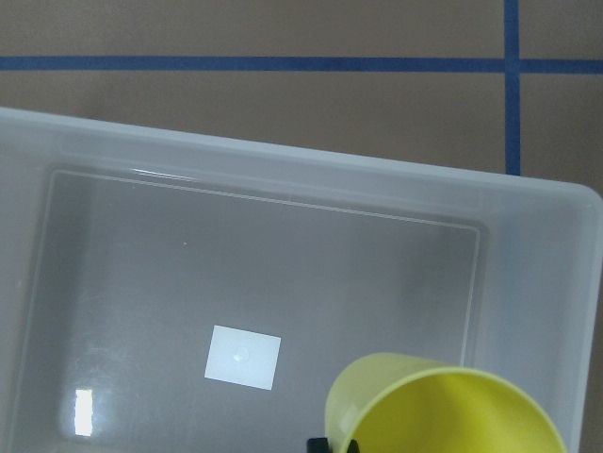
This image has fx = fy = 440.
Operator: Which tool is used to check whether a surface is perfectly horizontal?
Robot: A spirit level
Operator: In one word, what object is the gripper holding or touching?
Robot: Cup
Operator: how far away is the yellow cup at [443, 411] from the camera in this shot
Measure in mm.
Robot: 214 mm
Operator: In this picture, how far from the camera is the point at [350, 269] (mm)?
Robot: 289 mm
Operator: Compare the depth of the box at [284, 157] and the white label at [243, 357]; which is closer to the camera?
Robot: The box
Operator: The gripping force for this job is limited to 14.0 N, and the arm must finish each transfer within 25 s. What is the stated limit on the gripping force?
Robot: The gripping force is limited to 14.0 N.
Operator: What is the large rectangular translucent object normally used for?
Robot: It is normally used for storing or carrying items.
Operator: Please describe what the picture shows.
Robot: A yellow cup is seen above a translucent plastic bin with a white rectangular patch in it, on a brownish surface marked with blue lines.
